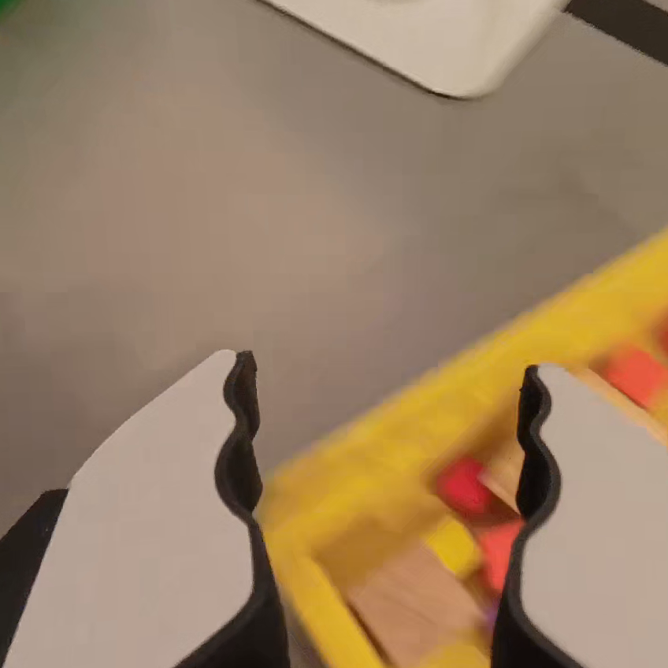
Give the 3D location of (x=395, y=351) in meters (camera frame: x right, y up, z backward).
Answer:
(0.034, -0.013, -0.334)

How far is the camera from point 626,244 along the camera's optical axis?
364 mm

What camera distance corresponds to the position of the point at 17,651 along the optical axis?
0.219 feet

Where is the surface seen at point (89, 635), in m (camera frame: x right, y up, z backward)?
(-0.026, -0.034, -0.068)

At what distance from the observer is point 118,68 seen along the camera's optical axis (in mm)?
423

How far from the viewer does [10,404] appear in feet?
1.057

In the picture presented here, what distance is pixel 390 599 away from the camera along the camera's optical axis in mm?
238

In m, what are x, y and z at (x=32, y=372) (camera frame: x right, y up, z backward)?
(-0.147, -0.024, -0.330)

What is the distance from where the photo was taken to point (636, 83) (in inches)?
16.57

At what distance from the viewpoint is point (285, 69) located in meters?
0.424

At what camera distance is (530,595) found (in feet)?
0.229

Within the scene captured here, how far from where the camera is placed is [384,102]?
41.2 centimetres
